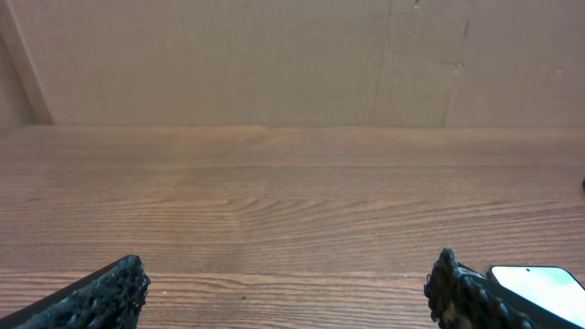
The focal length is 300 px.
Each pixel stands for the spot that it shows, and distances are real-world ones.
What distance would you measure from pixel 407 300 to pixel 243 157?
32.9 cm

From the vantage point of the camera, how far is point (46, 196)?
415 mm

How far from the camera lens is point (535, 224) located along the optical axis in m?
0.362

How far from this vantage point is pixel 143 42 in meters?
0.558

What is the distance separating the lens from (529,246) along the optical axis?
330 mm

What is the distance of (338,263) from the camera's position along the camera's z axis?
0.309m

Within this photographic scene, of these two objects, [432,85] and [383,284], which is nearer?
[383,284]

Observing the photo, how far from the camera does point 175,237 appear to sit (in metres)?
0.344

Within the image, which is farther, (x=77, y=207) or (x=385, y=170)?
(x=385, y=170)

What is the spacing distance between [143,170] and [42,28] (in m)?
0.356

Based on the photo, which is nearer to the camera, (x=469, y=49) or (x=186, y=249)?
(x=186, y=249)

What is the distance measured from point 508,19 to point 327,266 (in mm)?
548

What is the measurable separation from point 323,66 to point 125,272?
54.4 cm

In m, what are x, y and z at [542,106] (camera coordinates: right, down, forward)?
(0.506, -0.117, 0.602)

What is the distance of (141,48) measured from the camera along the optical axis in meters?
0.563

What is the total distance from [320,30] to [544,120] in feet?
1.648

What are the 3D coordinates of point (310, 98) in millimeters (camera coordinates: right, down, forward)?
(37, -132, 602)

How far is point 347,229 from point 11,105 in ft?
2.381

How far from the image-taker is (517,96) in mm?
592

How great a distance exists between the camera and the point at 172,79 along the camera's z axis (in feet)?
1.935

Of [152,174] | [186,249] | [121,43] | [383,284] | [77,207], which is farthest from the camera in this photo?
[121,43]

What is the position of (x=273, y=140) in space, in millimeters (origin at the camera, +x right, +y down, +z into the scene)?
(-36, -46, 565)

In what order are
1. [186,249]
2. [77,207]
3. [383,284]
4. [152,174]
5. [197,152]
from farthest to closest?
[197,152] > [152,174] > [77,207] > [186,249] > [383,284]
